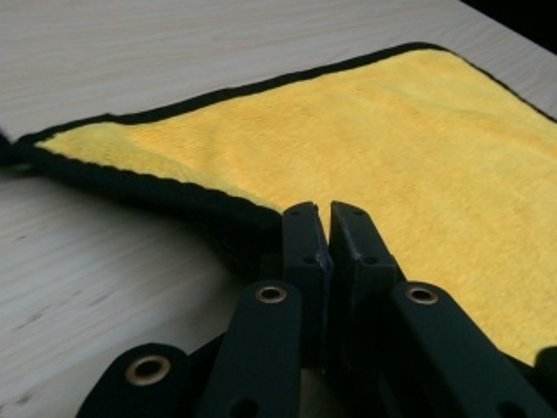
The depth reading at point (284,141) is 219 mm.
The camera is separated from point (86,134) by 178 mm.
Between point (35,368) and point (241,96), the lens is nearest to point (35,368).
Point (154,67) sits 236 mm from the camera.
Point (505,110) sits 310 mm from the camera.
